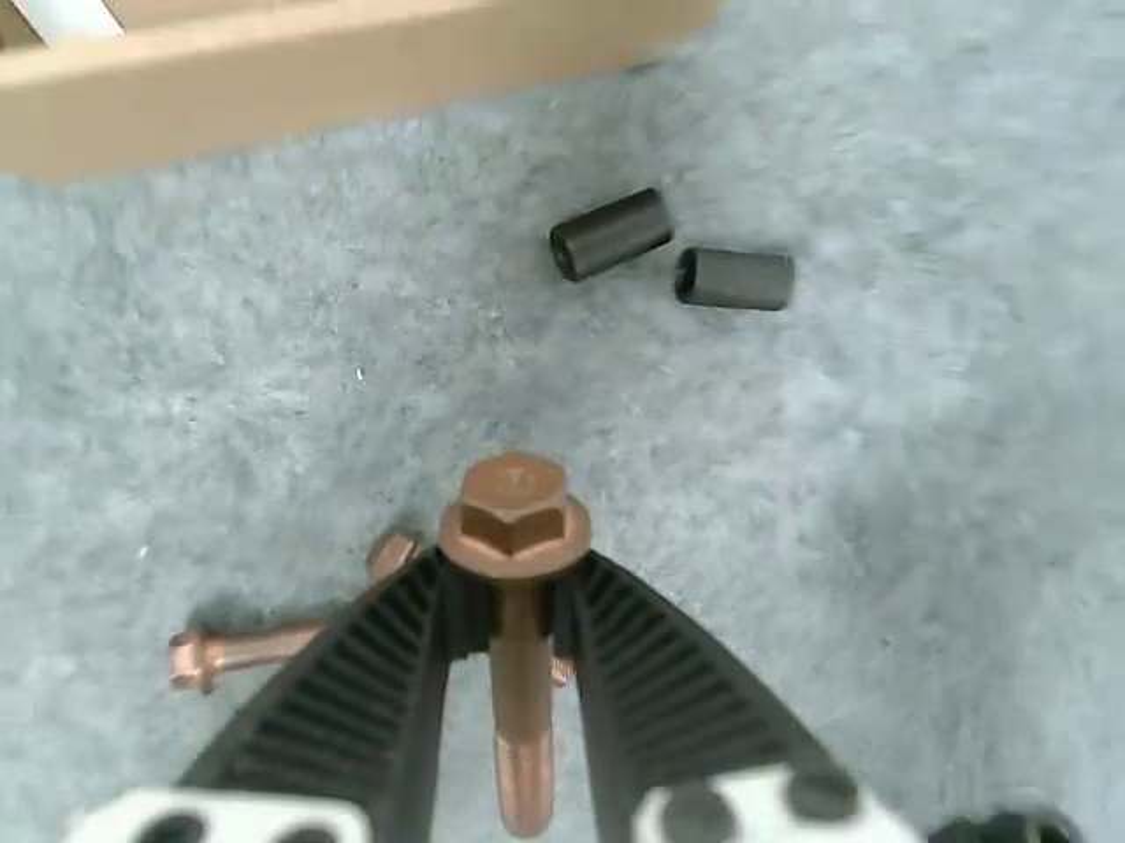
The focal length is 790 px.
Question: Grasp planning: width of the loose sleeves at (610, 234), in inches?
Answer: about 0.7 in

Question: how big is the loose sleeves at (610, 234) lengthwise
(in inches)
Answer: about 1.5 in

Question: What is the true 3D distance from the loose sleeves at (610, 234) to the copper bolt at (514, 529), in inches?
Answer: about 5.9 in

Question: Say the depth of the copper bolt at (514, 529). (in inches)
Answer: about 4.3 in

